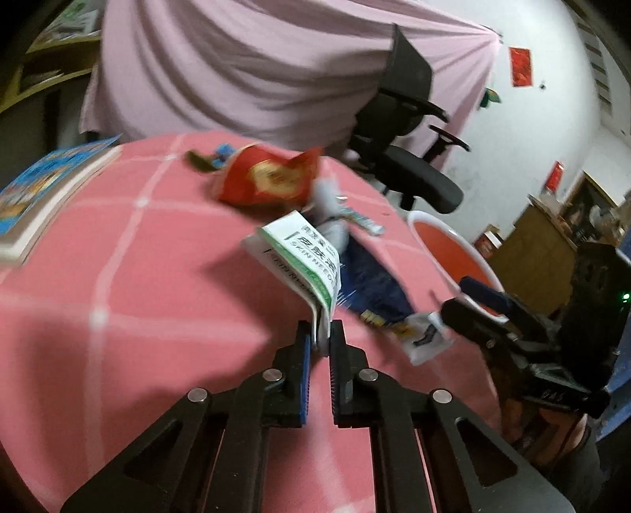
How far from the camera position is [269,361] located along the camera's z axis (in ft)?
0.476

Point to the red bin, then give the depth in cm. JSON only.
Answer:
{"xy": [446, 253], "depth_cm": 51.0}

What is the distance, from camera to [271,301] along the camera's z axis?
6.93 inches

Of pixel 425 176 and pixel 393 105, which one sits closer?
pixel 393 105

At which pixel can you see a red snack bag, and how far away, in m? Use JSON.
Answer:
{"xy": [268, 178], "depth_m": 0.216}

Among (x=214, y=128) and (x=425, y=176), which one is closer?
(x=425, y=176)

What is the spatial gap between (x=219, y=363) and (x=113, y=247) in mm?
131

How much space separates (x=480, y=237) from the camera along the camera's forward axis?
206.3cm

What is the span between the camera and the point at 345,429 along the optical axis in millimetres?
132

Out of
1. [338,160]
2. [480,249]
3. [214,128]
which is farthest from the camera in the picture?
[480,249]

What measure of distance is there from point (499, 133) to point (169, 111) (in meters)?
1.975

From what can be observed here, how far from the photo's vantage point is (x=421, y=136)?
1058mm

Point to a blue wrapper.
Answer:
(373, 292)

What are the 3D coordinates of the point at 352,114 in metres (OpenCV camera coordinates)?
(0.161, -0.683, 0.930)

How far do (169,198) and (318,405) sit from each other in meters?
0.231

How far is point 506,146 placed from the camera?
4.145ft

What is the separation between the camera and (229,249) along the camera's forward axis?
0.195 m

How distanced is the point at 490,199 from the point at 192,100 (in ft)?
7.477

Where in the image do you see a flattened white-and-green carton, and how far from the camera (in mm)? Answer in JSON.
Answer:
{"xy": [302, 261], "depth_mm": 121}

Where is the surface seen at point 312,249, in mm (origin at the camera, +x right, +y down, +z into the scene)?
(-3, -9, 132)

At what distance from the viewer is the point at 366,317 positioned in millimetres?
177

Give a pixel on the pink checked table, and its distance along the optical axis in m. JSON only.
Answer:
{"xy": [138, 284], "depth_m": 0.139}
